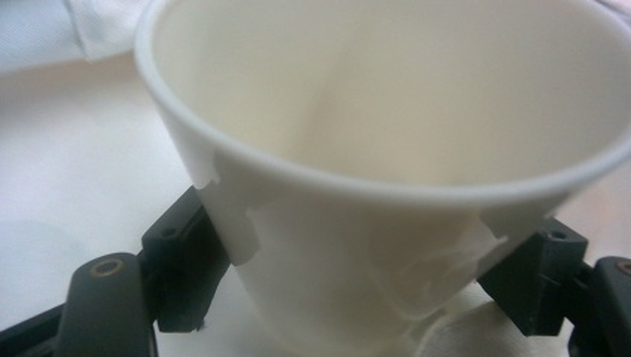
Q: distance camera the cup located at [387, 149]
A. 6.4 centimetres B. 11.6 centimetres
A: B
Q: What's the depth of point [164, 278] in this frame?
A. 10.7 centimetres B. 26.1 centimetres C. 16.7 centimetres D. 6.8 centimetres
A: D
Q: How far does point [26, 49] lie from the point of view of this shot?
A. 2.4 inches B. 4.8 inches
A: B
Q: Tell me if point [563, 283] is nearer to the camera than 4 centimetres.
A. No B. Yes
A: A
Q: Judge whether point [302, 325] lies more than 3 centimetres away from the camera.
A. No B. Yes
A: B
